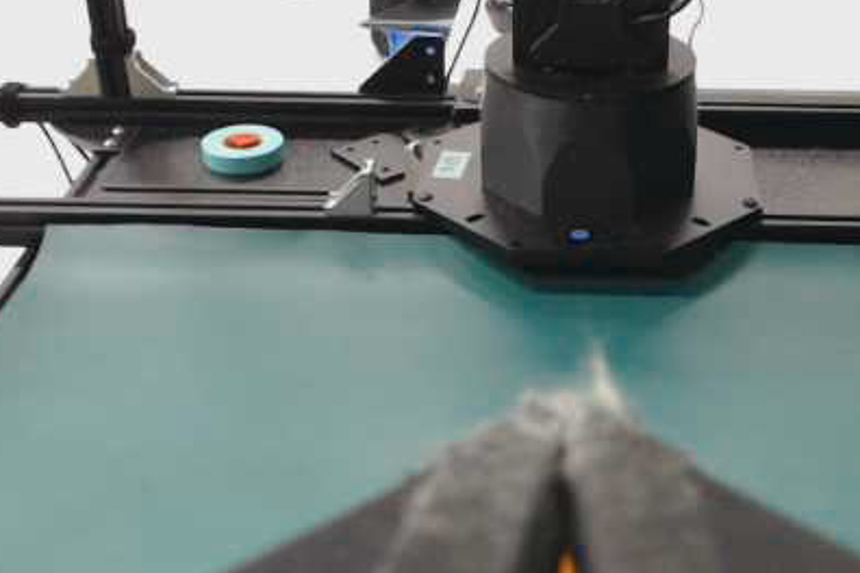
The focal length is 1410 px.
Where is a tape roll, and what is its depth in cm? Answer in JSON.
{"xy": [237, 148], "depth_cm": 91.5}
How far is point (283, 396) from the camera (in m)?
0.687
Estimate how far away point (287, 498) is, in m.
0.616
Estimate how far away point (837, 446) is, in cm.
65.7
